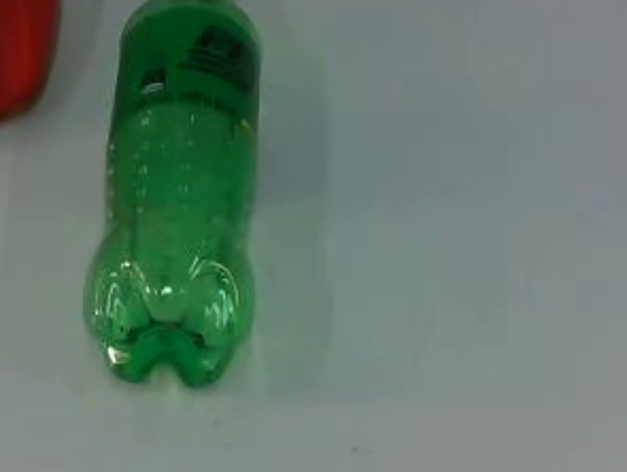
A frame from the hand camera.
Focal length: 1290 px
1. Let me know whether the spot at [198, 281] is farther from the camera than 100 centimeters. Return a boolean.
False
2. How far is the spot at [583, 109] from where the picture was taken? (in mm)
About 594 millimeters from the camera.
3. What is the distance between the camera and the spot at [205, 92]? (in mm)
Close to 506 millimeters.
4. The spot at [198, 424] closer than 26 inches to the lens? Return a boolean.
True
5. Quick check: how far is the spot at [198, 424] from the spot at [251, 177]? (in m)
That's roughly 0.102 meters.
